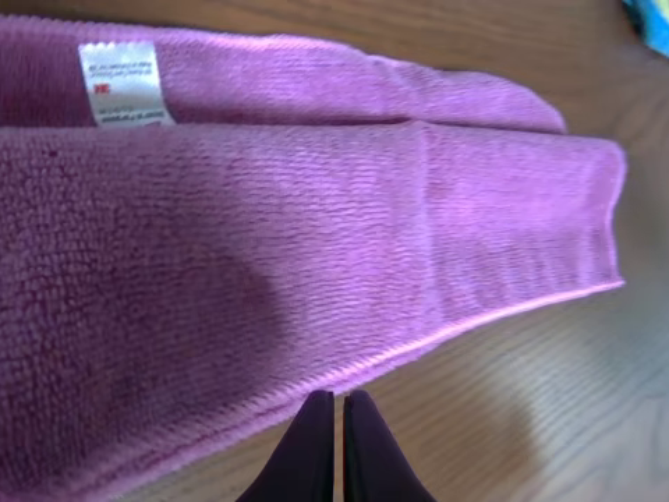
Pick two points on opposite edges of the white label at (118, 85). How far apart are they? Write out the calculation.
Physical size ≈ 1.9 cm
Opposite edges: (88, 93), (158, 77)
Apparent size = √((158 - 88)² + (93 - 77)²) = 72 px
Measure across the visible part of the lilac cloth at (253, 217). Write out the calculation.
Physical size ≈ 12.4 cm
Opposite edges: (247, 436), (258, 38)
Apparent size = √((258 - 247)² + (436 - 38)²) = 398 px
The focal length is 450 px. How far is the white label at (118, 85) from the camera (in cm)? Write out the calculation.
Distance = focal length × physical size / apparent size = 450 × 1.9 / 72 = 11.9 cm
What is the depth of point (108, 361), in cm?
8.8
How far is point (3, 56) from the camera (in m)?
0.105
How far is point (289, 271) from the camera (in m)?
0.120
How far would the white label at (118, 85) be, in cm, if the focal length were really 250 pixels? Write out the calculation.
Distance = focal length × physical size / apparent size = 250 × 1.9 / 72 = 6.6 cm
